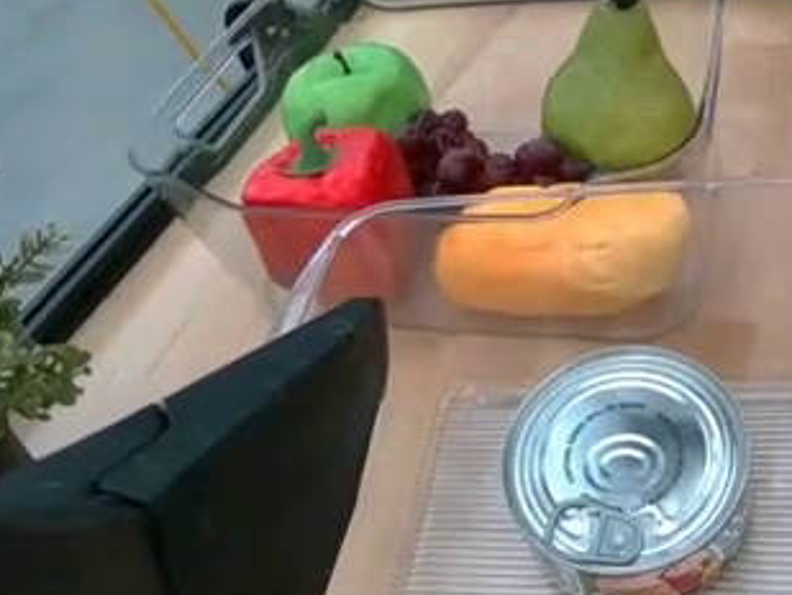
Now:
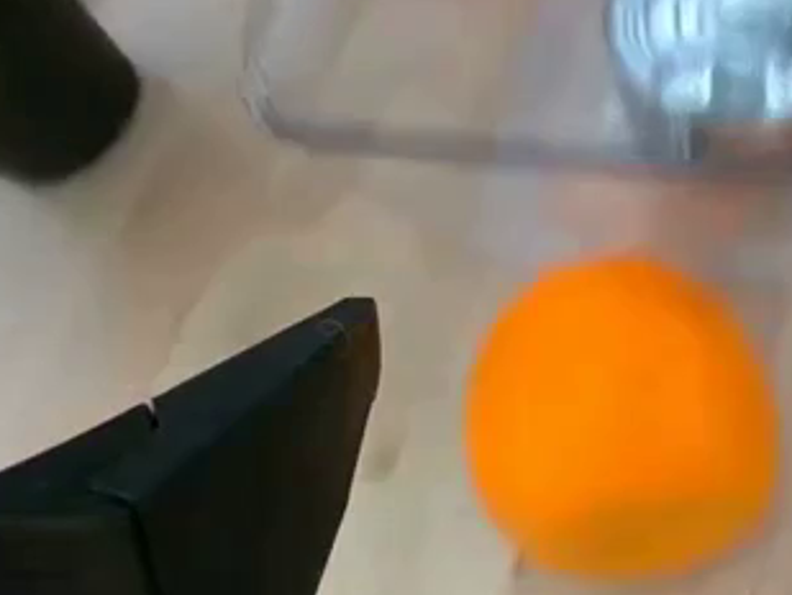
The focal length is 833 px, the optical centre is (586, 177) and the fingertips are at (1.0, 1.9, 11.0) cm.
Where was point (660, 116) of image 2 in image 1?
[552, 556]
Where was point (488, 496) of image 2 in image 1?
out of view
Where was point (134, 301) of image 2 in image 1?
out of view
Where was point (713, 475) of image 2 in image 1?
out of view
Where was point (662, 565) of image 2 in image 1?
out of view
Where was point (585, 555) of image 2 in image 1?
out of view
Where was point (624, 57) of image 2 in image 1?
[522, 502]
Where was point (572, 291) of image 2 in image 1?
out of view
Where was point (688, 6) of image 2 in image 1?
[574, 457]
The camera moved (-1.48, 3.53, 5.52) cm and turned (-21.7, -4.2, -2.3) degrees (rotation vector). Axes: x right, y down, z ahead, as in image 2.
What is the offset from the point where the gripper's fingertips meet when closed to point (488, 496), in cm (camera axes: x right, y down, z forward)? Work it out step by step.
Same point in image 1: out of view, so can't triangulate
Estimated depth ≈ 18.7 cm
Right of the camera = (x - centre x) × depth / focal length = (488 - 586) × 18.7 / 833 = -2.2 cm
Down from the camera = (y - centre y) × depth / focal length = (496 - 177) × 18.7 / 833 = 7.2 cm
From the fingertips = (right, down, depth) - fingertips = (-2.2, 7.2, 18.7) - (1.0, 1.9, 11.0) = (-3.2, 5.3, 7.7) cm
Between the fingers? no
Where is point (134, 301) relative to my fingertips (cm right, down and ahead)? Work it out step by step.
Same point in image 1: out of view, so can't triangulate
Estimated depth ≈ 29.0 cm
Right of the camera ≈ -15.9 cm
Down from the camera ≈ 4.4 cm
From the fingertips = (right, down, depth) - fingertips = (-15.9, 4.4, 29.0) - (1.0, 1.9, 11.0) = (-16.9, 2.5, 18.0) cm
Between the fingers? no
